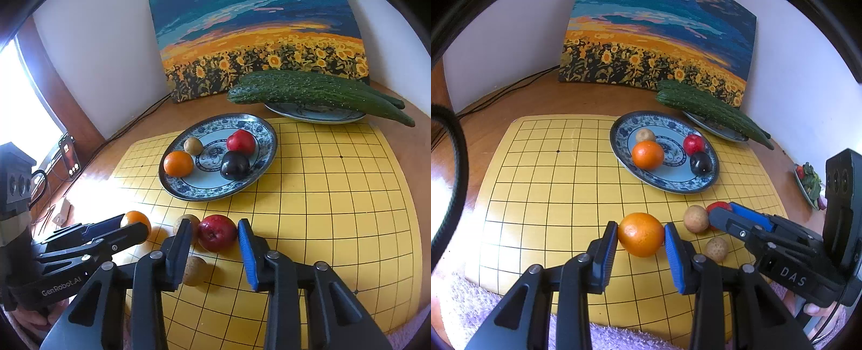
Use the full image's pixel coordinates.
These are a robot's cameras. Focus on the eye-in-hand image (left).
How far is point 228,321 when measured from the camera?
0.295 ft

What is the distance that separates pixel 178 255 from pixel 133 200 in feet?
0.539

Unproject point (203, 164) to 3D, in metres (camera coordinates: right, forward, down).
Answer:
(-0.015, 0.197, -0.019)

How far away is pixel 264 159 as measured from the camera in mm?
165

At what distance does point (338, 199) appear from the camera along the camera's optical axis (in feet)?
0.383

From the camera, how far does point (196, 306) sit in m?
0.104

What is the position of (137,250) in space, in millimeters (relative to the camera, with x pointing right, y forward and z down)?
(-85, 156, 77)

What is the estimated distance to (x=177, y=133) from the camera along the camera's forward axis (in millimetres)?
280

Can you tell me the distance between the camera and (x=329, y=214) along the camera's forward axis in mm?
114

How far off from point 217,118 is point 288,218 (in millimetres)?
178

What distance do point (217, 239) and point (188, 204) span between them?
0.070 meters

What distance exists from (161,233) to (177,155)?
86 millimetres

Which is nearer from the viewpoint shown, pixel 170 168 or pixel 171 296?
pixel 171 296

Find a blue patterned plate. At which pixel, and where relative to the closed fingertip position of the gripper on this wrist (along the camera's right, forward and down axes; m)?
(188, 188), offset (-0.030, 0.049, -0.028)

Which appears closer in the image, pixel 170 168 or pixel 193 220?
pixel 193 220

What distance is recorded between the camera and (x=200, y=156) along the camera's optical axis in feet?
0.684

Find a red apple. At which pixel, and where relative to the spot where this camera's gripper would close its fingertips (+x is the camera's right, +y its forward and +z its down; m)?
[217,233], offset (0.000, -0.017, 0.000)

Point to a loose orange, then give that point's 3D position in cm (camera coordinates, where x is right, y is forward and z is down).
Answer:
[135, 218], at (-7.8, 14.3, 3.6)

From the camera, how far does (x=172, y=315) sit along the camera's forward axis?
4.04 inches

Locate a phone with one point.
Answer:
(70, 157)

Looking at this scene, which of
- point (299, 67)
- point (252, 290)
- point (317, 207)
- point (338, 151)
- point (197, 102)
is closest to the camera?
point (252, 290)
